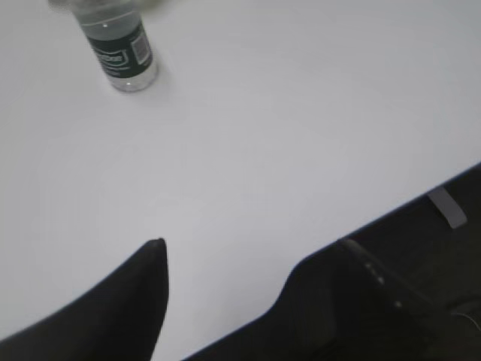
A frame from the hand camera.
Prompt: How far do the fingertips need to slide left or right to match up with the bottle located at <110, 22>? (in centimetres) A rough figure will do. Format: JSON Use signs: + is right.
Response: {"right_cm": -12}

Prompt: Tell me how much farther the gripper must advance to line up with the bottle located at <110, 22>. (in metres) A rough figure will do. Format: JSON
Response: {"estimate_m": 0.27}

